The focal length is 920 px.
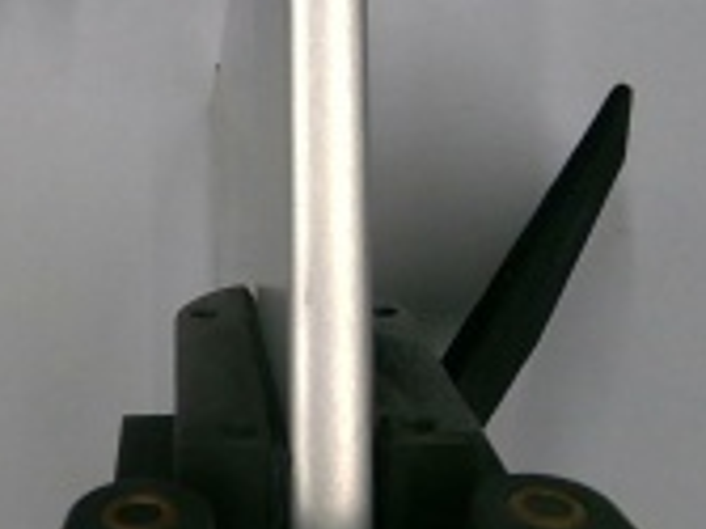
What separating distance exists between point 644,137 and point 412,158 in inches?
2.23

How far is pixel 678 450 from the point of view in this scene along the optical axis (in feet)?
0.781

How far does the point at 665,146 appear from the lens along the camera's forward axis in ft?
0.788

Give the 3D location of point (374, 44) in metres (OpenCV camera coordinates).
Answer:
(0.004, -0.054, 0.234)

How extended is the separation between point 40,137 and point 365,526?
179 millimetres

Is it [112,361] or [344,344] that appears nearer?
[344,344]

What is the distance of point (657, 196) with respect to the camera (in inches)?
9.43

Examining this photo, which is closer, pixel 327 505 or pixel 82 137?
pixel 327 505

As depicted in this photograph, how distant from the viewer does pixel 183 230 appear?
22.8 centimetres

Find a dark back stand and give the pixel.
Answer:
[547, 243]

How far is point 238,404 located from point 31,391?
0.522 feet

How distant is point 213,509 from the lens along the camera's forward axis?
0.075 metres

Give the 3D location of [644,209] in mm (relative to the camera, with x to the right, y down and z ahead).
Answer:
(70, -13, 239)

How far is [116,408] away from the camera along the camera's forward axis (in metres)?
0.225

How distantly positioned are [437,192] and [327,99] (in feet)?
0.523

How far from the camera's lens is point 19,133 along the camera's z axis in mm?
225

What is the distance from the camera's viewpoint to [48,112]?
0.226 m
